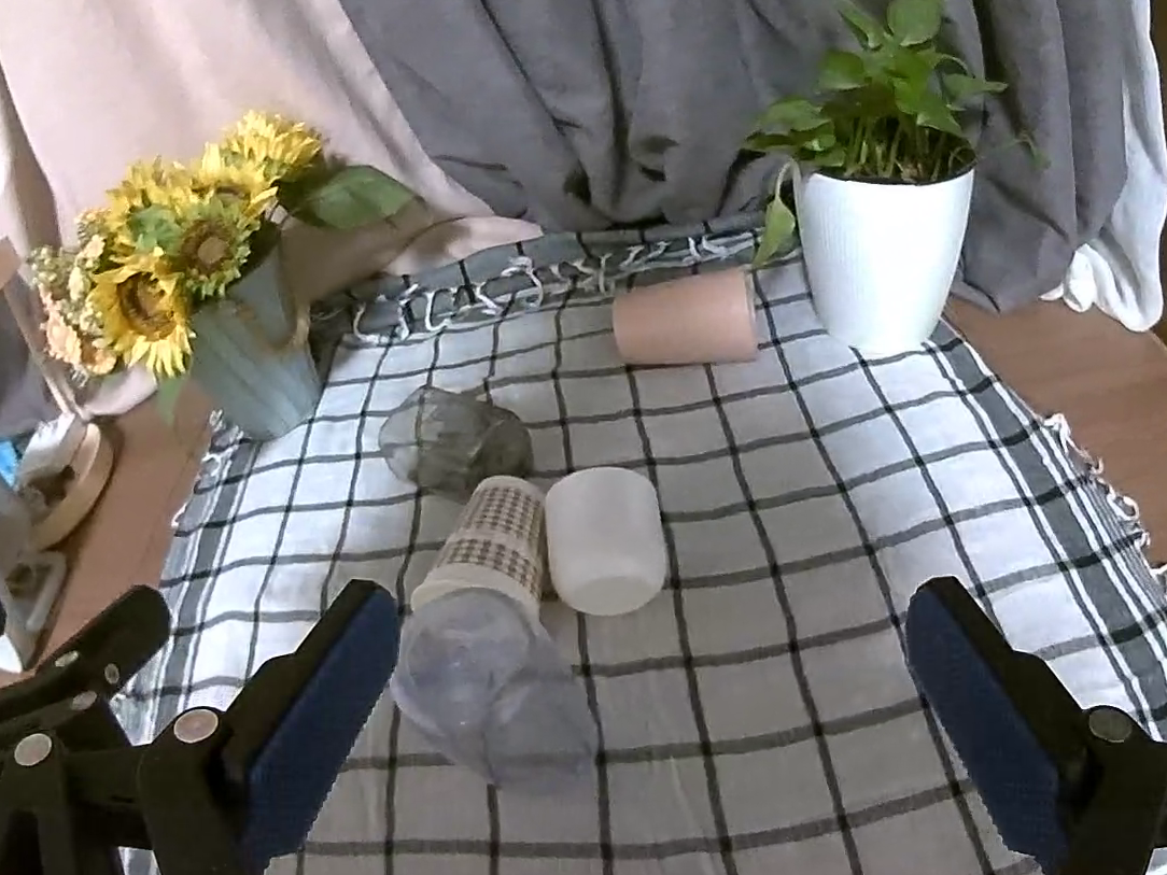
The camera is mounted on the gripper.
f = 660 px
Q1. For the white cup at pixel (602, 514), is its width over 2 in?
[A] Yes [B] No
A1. A

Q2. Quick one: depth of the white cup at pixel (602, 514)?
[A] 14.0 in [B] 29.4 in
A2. A

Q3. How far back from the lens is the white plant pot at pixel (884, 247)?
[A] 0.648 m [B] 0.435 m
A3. B

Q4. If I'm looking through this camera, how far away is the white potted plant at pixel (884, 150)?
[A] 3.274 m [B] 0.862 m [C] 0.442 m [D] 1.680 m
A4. C

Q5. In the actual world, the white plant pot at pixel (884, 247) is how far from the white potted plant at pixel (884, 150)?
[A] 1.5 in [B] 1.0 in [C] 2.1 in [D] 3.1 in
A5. D

